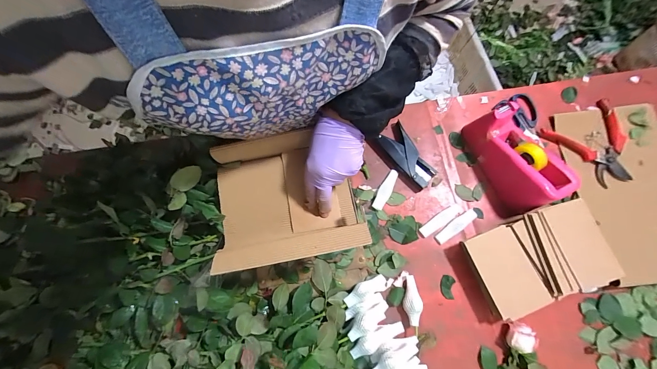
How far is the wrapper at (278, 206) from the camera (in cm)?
42.0
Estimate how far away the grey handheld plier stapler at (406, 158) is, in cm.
57.6
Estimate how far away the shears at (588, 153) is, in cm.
56.0
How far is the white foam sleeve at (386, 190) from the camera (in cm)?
56.5
